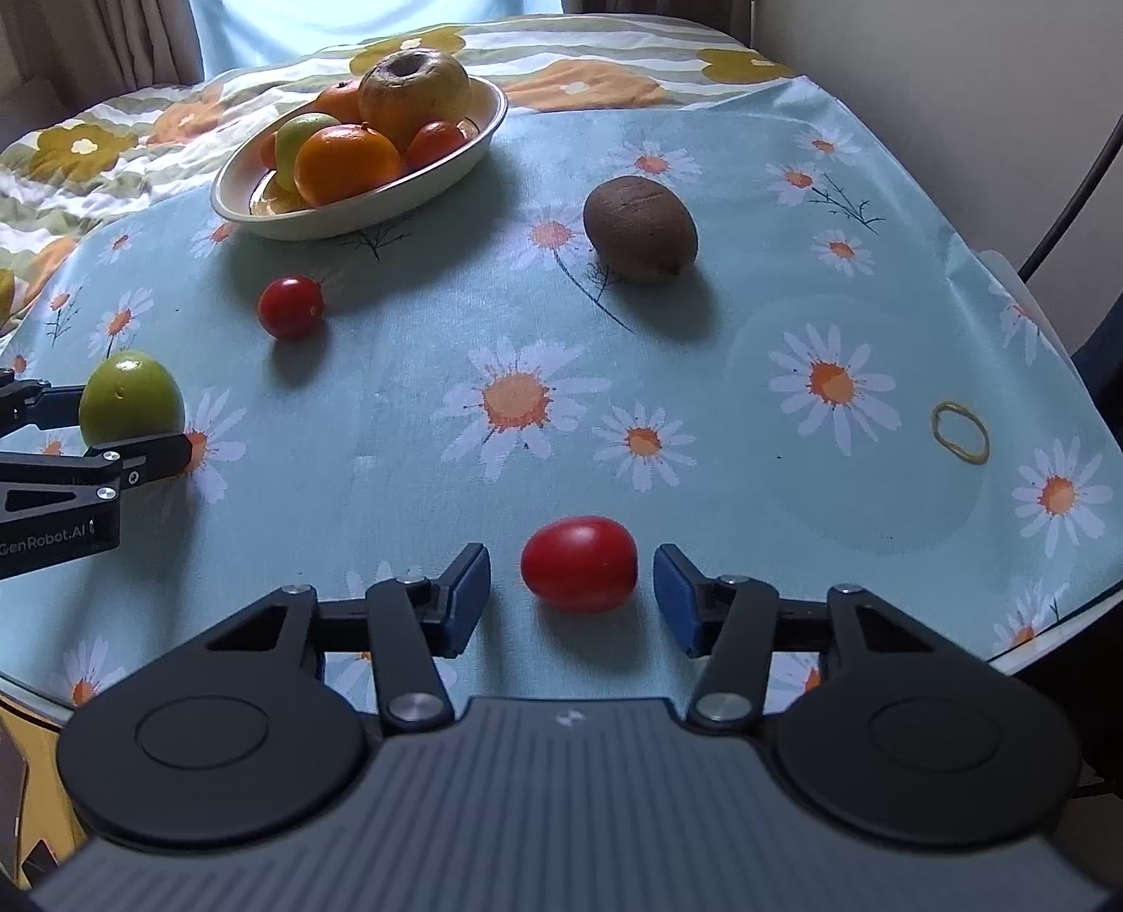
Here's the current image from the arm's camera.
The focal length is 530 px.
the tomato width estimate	0.031 m
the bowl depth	0.248 m
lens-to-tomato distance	0.129 m
